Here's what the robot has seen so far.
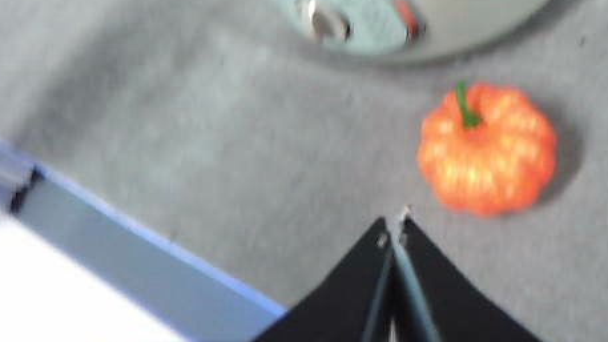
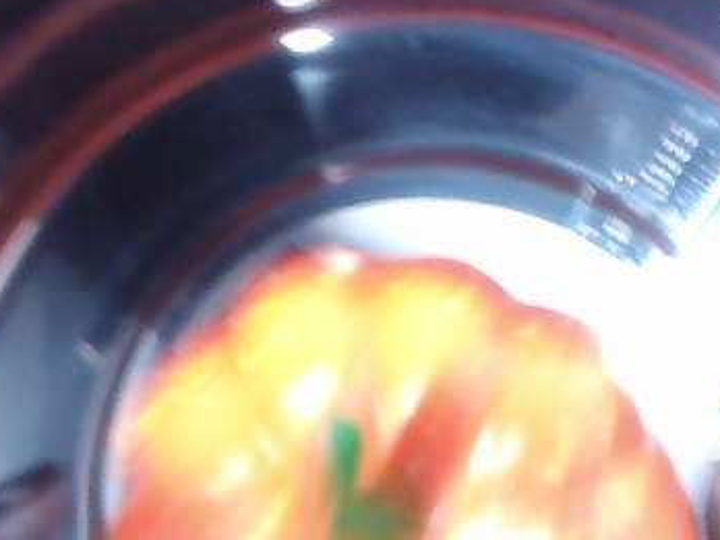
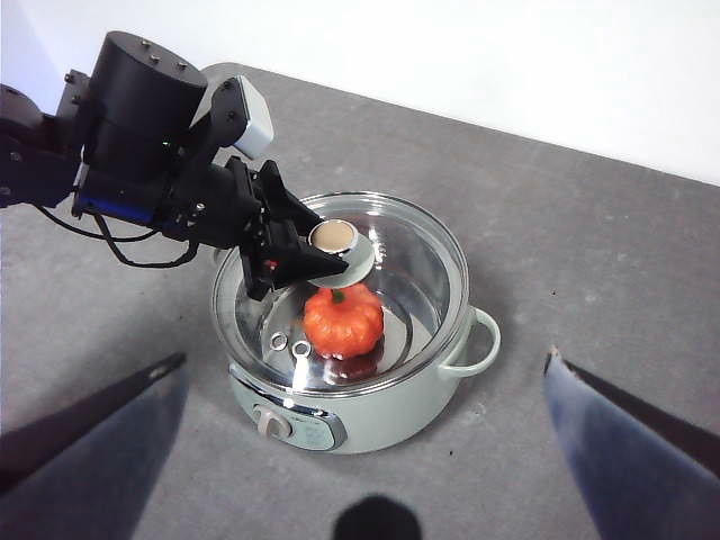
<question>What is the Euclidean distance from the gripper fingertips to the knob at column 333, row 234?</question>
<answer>0.311 metres</answer>
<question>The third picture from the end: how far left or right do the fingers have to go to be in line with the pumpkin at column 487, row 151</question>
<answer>right: 0.054 metres</answer>
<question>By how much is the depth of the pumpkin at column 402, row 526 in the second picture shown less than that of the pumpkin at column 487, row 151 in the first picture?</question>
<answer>0.230 metres</answer>
